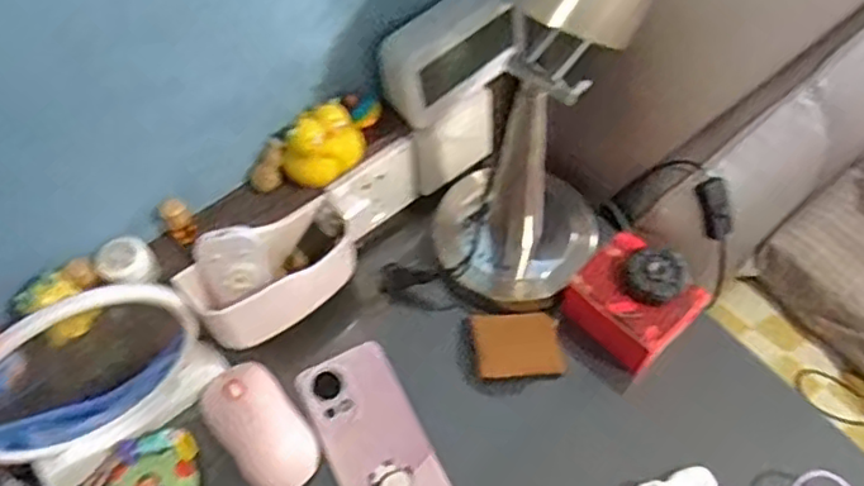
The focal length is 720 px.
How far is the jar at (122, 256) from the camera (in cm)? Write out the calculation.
Endpoints: (92, 259), (157, 259)
Physical span ≈ 4.8 cm
Span in the image = 157 - 92 = 65 px
Distance from the camera = focal length × physical span / span in the image = 720 × 4.8 / 65 = 53.2 cm
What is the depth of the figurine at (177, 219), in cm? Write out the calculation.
Endpoints: (168, 197), (190, 244)
Physical span ≈ 3.9 cm
Span in the image = √((190 - 168)² + (244 - 197)²) = 52 px
Distance from the camera = focal length × physical span / span in the image = 720 × 3.9 / 52 = 54.0 cm
